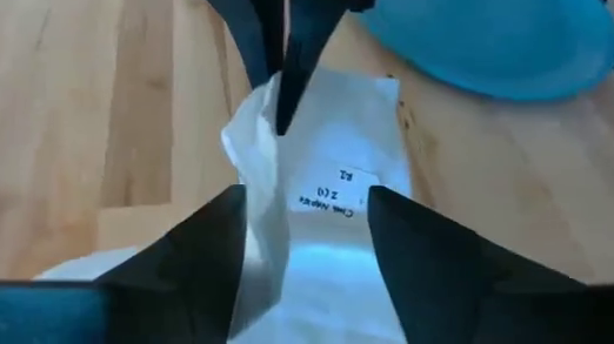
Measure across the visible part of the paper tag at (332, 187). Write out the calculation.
Actual size ~ 3.0 cm
Endpoints: (330, 211), (336, 163)
Size in pixels = sqrt((336 - 330)**2 + (211 - 163)**2) = 48 px
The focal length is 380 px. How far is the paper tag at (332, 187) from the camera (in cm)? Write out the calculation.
Depth = focal length * actual size / size in pixels = 380 * 3.0 / 48 = 23.8 cm
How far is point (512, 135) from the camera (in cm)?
30.5
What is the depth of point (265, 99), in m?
0.17
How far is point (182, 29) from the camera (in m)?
0.34
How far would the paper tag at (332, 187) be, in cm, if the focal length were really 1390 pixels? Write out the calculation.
Depth = focal length * actual size / size in pixels = 1390 * 3.0 / 48 = 86.9 cm
